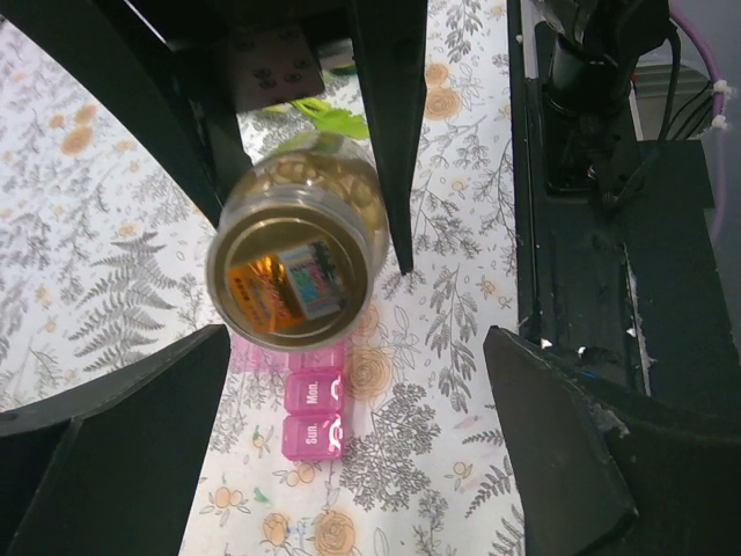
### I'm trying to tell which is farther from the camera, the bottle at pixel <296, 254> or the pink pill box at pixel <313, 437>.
pink pill box

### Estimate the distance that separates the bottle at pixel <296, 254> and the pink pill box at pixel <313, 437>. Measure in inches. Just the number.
8.5

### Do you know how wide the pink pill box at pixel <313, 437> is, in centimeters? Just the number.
2.7

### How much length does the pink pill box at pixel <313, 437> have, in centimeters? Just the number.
3.9

